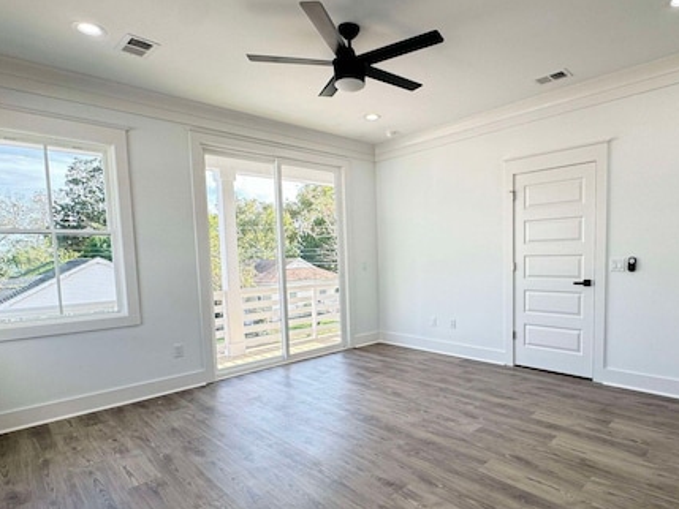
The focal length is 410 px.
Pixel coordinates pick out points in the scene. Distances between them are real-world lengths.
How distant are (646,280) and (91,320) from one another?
478 cm

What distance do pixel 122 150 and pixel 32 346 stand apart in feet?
5.85

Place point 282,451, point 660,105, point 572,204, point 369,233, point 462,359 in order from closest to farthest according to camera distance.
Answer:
1. point 282,451
2. point 660,105
3. point 572,204
4. point 462,359
5. point 369,233

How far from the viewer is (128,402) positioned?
393 centimetres

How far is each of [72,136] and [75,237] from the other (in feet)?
2.71

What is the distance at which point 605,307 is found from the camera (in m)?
3.50

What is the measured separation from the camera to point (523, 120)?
4174 millimetres

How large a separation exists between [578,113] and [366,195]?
2845 mm

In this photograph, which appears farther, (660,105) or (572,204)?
(572,204)

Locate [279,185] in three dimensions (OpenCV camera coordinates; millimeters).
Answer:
(-653, -785, 5115)

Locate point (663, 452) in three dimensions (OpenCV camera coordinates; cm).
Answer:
(201, 122, 221)

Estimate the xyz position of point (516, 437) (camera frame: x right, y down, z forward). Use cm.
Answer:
(123, 126, 261)

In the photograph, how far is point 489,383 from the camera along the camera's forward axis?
12.4ft

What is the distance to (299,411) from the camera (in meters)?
3.40

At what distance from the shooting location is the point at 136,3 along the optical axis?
277 cm

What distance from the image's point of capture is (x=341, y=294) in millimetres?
5575

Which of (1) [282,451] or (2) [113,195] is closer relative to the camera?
(1) [282,451]

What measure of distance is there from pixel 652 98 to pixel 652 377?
2369mm

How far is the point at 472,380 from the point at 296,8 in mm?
3372

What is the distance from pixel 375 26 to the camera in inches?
112

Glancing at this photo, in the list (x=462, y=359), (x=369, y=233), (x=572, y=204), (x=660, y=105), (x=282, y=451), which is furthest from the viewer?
(x=369, y=233)

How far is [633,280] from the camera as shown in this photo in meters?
3.33

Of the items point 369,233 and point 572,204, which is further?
point 369,233
